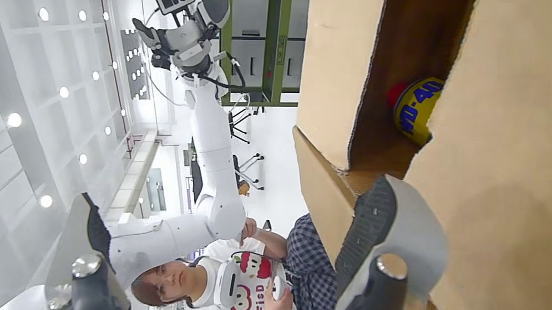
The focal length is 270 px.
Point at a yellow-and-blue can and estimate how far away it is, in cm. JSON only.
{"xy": [418, 109], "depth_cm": 24.6}
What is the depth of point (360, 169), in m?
0.246
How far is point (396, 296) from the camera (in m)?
0.066
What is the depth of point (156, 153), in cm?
640.8
